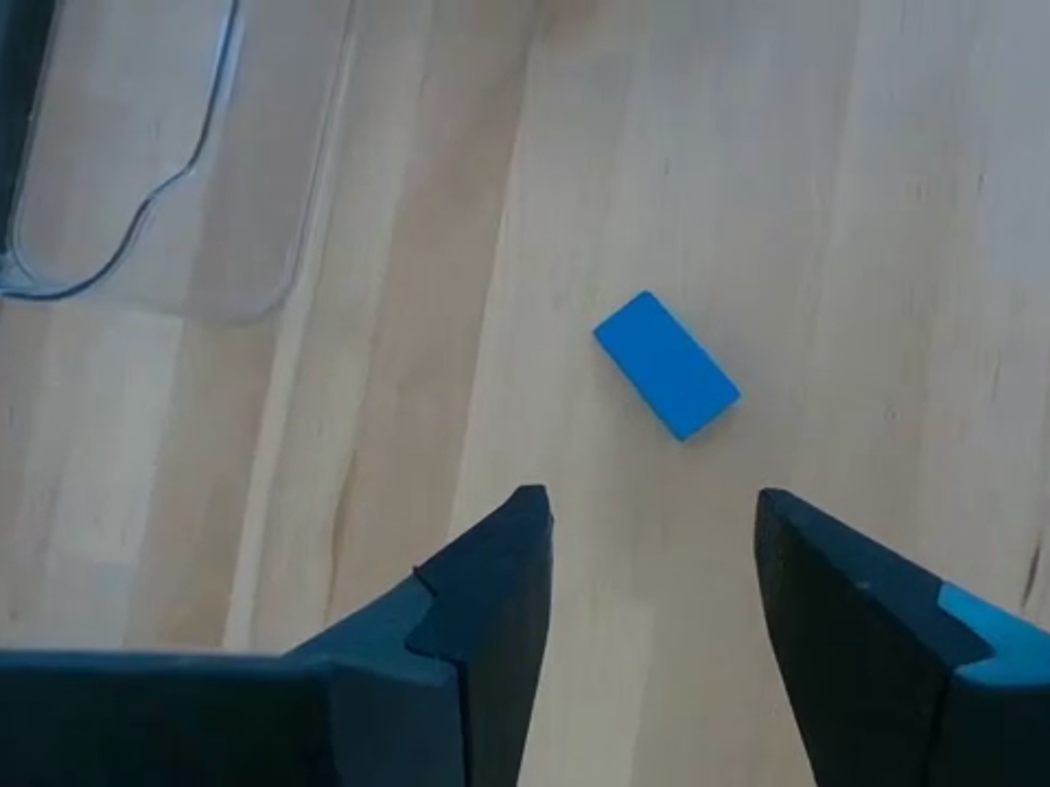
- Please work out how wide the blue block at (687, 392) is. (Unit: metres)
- 0.030 m.
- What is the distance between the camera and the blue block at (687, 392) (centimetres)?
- 29.1 cm.
